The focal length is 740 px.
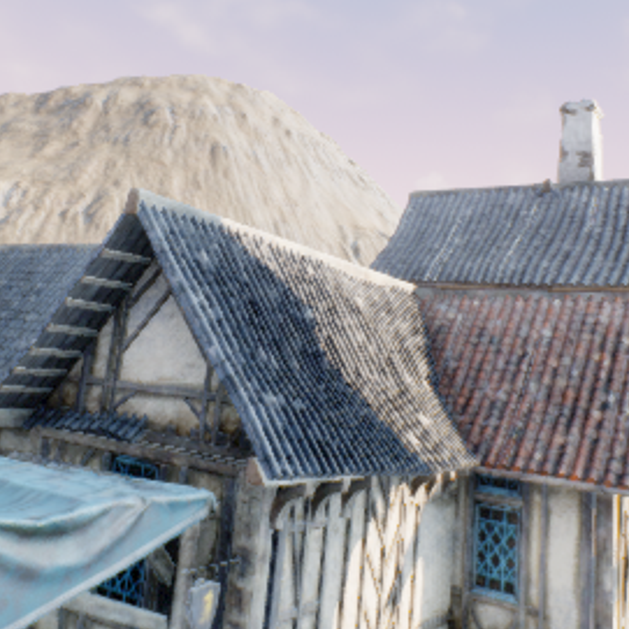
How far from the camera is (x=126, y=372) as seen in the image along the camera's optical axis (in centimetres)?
1002

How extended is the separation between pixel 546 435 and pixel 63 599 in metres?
7.66

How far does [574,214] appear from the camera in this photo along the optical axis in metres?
18.4

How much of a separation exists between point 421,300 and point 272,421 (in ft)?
25.6

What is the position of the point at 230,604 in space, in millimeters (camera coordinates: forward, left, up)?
(8311, 876, -2967)

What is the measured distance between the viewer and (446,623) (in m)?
12.2

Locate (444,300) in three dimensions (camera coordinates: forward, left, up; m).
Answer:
(14.93, -2.59, 0.35)

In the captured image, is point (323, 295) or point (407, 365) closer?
point (323, 295)

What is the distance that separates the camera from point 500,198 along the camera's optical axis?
65.8 feet

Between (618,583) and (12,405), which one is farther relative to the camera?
(618,583)

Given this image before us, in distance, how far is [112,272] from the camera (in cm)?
976

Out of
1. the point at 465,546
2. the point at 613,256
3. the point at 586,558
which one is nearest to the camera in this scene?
the point at 586,558

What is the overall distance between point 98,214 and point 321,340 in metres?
70.8

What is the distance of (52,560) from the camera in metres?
6.53

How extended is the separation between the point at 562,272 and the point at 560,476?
6946mm

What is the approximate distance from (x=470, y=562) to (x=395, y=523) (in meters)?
2.15

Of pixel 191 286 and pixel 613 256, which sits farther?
pixel 613 256

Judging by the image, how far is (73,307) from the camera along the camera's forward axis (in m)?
9.81

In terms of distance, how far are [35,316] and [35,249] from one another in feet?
8.20

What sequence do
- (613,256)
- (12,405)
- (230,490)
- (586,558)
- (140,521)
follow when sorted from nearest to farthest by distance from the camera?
1. (140,521)
2. (230,490)
3. (12,405)
4. (586,558)
5. (613,256)

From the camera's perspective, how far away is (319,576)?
9.16 meters

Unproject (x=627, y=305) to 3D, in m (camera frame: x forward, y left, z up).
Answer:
(13.01, -5.43, 0.22)

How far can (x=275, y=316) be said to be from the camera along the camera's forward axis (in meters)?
10.1
